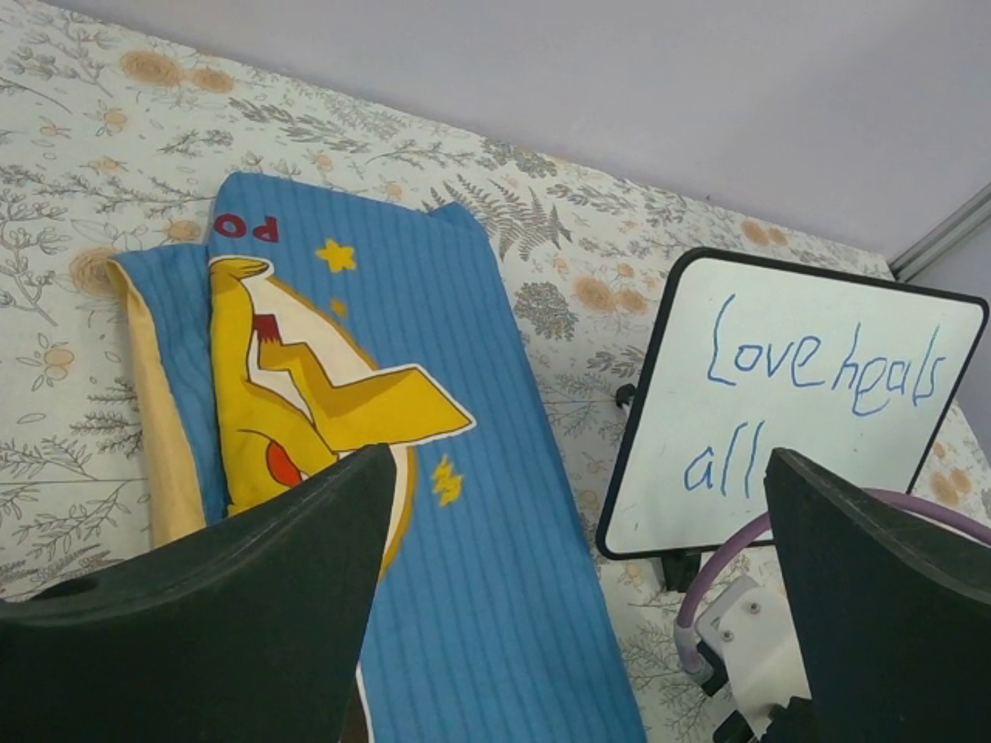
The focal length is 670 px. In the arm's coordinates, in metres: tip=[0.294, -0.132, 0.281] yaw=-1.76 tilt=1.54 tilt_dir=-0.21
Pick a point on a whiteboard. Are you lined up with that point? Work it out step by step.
Whiteboard: at (805, 359)
Where the gripper would land if lowered vertically: (349, 703)
Offset right in the image ≈ 0.223 m
Offset up in the image ≈ 0.203 m
Image right, in the arm's axes = (cos(yaw), sin(yaw)) = (cos(-1.76), sin(-1.76)) = (-0.188, -0.982)
Image up, in the arm's axes = (-sin(yaw), cos(yaw)) = (0.982, -0.188)
Move = offset right * image right + offset up * image up = 0.223 * (-0.188, -0.982) + 0.203 * (0.982, -0.188) = (0.157, -0.257) m
Goal = tip + move = (0.294, -0.132) + (0.157, -0.257) = (0.451, -0.389) m
Distance to move = sqrt(0.157^2 + (-0.257)^2) = 0.301 m
Lined up (within 0.02 m)? 0.301 >= 0.02, so no
